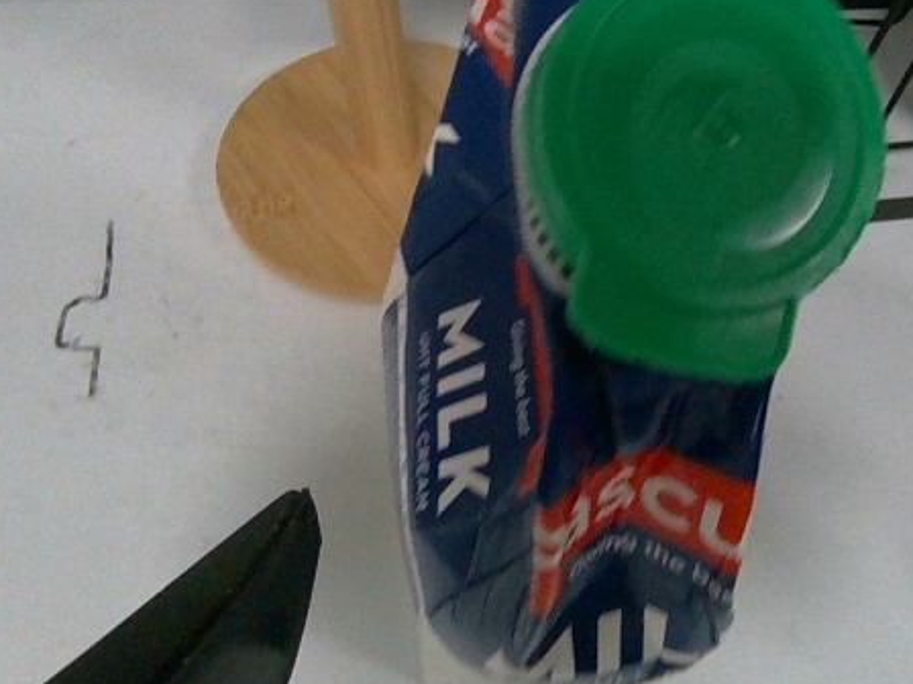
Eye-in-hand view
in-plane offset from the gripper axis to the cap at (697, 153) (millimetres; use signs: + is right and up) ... +1, +50
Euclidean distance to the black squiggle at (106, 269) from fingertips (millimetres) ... 258
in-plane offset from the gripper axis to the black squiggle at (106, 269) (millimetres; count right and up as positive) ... -172, -57
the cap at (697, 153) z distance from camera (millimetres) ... 61
